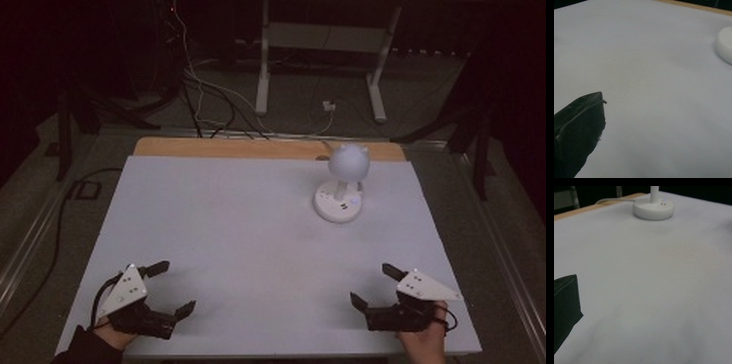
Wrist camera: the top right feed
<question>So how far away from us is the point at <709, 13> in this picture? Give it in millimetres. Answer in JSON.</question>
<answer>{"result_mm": 417}</answer>
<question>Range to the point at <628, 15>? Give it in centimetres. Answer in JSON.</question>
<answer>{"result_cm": 45.7}</answer>
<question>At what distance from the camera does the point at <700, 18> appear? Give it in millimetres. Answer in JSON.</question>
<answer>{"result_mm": 400}</answer>
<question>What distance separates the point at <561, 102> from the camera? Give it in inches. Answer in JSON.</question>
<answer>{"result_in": 9.2}</answer>
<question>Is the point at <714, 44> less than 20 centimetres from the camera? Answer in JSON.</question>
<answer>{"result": false}</answer>
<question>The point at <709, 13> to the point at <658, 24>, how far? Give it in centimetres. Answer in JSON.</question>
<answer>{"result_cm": 15.4}</answer>
